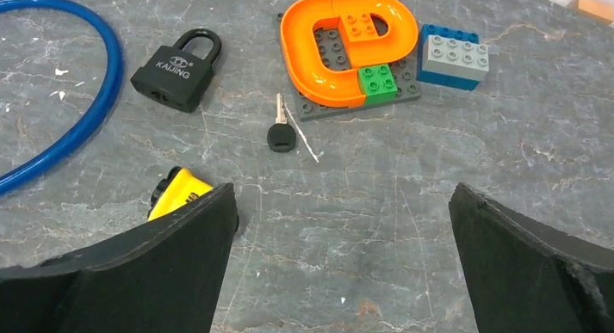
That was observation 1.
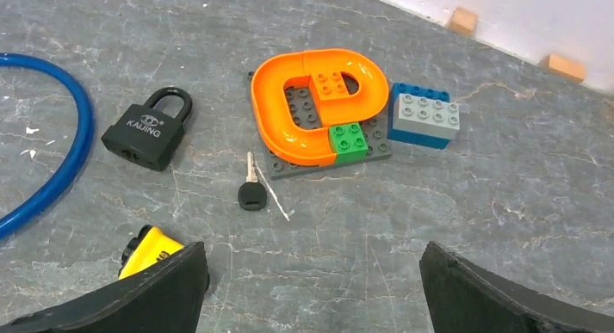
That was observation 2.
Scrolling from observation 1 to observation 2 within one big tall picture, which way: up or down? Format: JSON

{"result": "up"}

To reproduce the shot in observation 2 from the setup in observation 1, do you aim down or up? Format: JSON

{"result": "up"}

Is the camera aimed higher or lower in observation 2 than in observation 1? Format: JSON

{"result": "higher"}

